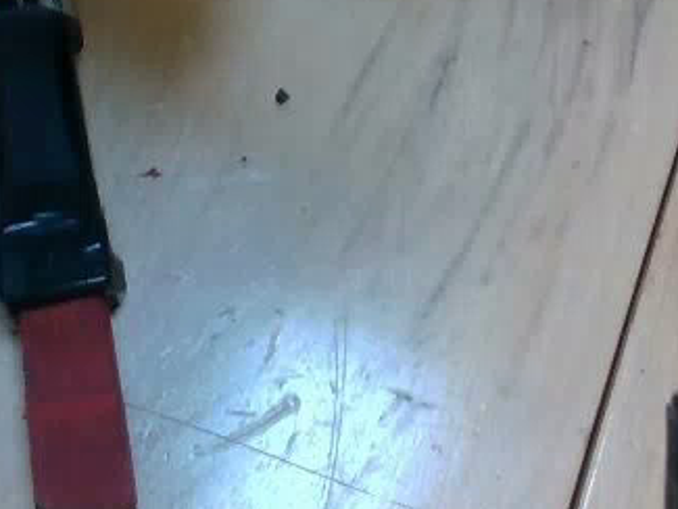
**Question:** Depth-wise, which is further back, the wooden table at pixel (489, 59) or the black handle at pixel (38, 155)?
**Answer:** My answer is the wooden table.

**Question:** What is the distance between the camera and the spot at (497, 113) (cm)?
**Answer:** Close to 32.7 cm.

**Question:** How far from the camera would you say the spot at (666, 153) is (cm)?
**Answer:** Estimated at 33.0 cm.

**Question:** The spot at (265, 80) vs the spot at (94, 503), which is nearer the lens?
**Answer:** Looks like the spot at (94, 503).

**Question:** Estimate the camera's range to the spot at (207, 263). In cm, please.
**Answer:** Maybe 30.9 cm.

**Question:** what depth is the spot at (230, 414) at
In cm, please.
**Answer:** Its depth is about 30.1 cm.

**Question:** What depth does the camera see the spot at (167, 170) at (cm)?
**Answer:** The camera is 31.4 cm from the spot at (167, 170).

